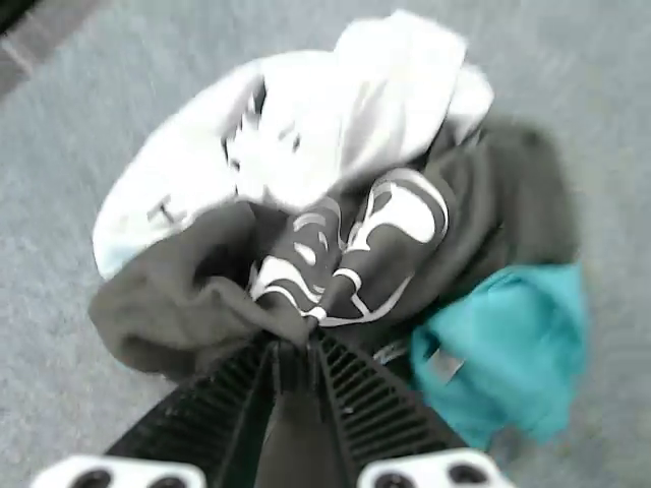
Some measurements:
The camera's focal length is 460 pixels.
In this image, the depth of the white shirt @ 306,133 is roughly 22.5 centimeters.
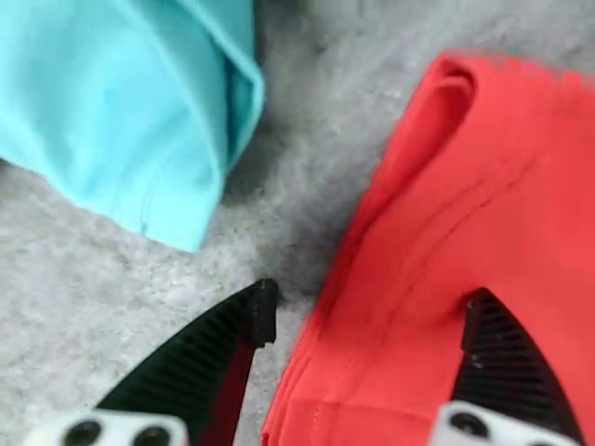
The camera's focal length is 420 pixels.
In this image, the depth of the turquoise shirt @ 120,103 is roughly 8.4 centimeters.
